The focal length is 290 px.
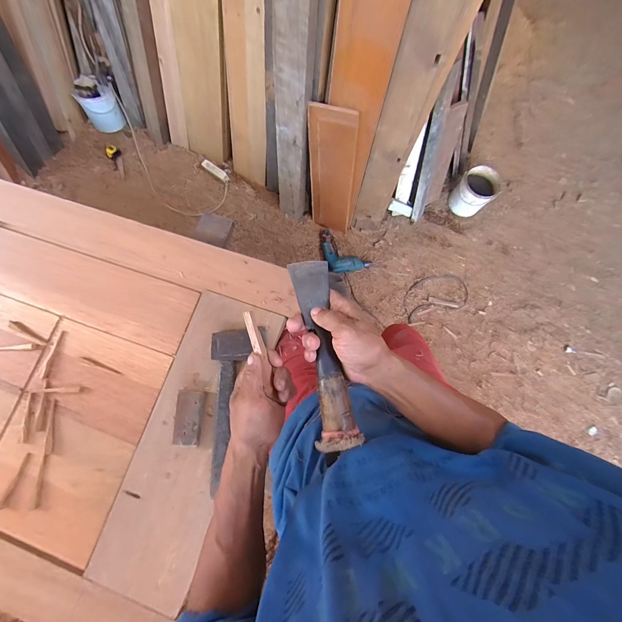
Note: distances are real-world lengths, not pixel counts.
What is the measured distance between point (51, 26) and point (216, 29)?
958mm

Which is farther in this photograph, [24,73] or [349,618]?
[24,73]

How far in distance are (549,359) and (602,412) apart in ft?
1.104

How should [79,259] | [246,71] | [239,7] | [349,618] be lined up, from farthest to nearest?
1. [246,71]
2. [239,7]
3. [79,259]
4. [349,618]

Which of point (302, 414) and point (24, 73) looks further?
point (24, 73)

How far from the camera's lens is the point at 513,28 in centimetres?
155.5

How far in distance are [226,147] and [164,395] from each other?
134.3 cm

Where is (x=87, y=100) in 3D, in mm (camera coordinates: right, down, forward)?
(-1140, -1076, 1473)

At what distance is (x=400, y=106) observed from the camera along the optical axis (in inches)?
35.91

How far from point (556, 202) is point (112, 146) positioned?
242.0 cm

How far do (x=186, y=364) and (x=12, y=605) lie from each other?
1.775ft

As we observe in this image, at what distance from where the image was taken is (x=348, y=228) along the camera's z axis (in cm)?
147.6

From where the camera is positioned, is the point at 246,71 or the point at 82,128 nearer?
the point at 246,71

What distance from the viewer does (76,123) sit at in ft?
5.086

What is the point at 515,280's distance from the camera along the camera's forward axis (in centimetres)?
151.5

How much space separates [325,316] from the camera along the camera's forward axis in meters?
0.358

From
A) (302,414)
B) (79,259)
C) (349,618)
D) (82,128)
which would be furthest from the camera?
(82,128)

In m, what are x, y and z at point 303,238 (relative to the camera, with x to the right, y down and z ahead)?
(-0.038, -0.371, 1.472)

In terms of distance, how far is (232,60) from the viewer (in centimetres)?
115.0

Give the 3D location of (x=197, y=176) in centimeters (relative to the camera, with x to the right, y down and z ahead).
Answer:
(-61.0, -72.0, 154.8)

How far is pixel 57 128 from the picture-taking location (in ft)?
4.916

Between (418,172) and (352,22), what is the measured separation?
0.670 meters

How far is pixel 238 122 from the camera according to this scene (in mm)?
1350
